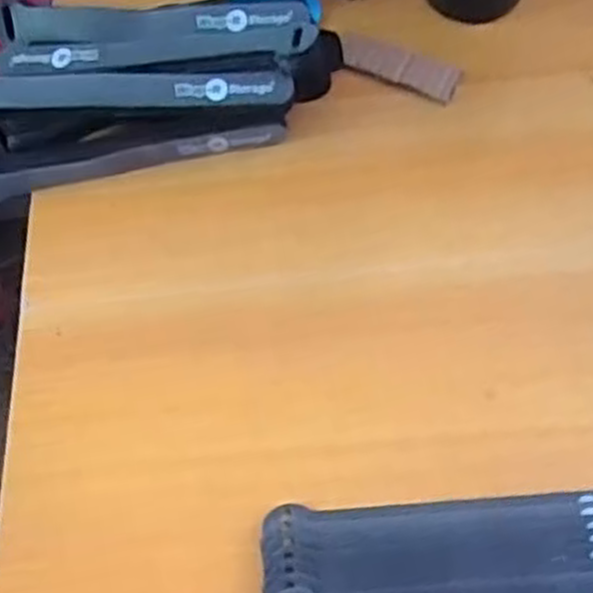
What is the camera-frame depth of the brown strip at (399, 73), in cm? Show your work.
Edge pixels: (340, 43), (457, 87)
Real size across the view ~ 8.1 cm
Apparent size = sqrt((457 - 340)**2 + (87 - 43)**2) = 125 px
Focal length ~ 790 px
Depth = focal length * real size / apparent size = 790 * 8.1 / 125 = 51.2 cm
